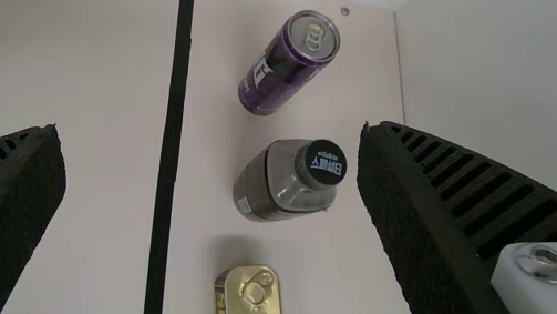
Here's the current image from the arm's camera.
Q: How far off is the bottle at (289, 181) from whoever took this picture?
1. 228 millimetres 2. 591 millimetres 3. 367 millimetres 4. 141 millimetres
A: 3.
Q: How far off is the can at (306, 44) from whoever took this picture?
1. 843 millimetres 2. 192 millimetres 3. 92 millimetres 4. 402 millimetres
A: 4.
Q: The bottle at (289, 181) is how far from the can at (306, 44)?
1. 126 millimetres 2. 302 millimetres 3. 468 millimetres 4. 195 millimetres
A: 1.
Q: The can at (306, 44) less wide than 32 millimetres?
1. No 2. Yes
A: 1.
